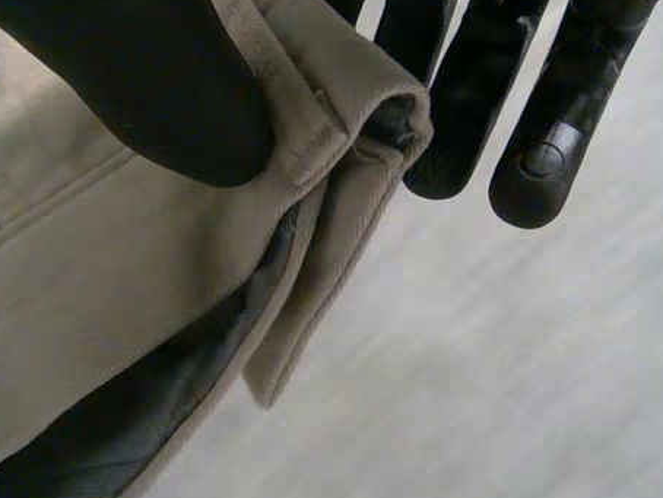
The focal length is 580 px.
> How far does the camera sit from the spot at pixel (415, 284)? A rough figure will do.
0.59 m.
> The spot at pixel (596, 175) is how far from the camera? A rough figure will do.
Maybe 0.63 m.
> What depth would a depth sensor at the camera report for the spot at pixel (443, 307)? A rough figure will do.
The spot at pixel (443, 307) sits about 0.58 m away.
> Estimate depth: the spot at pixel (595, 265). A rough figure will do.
Close to 0.60 m.
